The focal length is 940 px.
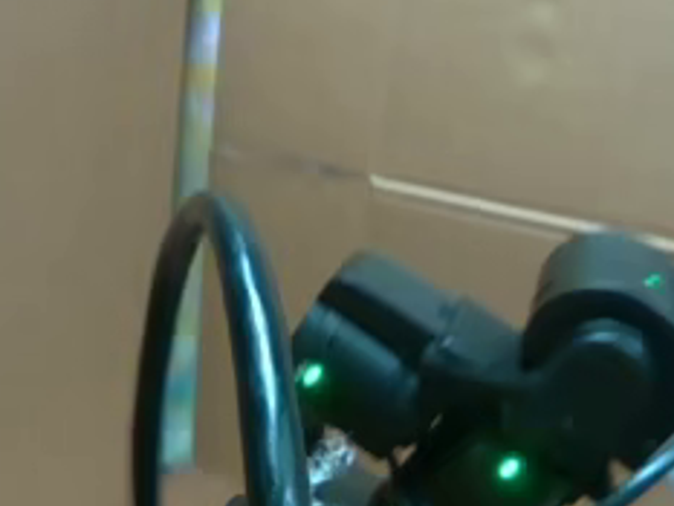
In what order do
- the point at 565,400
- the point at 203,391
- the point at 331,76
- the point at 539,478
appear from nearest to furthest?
the point at 565,400
the point at 539,478
the point at 331,76
the point at 203,391

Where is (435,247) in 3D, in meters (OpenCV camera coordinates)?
(0.108, -0.007, 1.054)

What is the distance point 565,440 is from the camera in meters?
0.354

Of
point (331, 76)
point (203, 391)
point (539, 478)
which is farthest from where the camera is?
point (203, 391)

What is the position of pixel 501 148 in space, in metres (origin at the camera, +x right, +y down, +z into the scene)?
(0.172, -0.110, 0.993)

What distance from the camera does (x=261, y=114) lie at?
110.9 cm

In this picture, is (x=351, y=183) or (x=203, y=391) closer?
(x=351, y=183)

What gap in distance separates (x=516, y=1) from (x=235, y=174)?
1.303 ft

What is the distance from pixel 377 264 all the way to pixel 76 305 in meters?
0.672

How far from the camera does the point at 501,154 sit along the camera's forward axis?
99.5cm

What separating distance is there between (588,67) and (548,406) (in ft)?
2.149

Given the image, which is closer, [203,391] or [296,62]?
[296,62]

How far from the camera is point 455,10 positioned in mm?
979

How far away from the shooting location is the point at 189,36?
109.2 cm

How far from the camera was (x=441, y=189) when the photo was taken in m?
1.033

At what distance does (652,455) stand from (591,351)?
0.045 metres

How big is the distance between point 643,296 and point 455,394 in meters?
0.081

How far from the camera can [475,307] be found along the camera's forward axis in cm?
39.7

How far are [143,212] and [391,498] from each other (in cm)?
72.8

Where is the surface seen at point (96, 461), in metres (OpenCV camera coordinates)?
(-0.282, 0.243, 1.100)

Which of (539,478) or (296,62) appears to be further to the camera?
(296,62)

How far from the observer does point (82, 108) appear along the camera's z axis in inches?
36.71

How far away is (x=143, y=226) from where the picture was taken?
107.7 centimetres
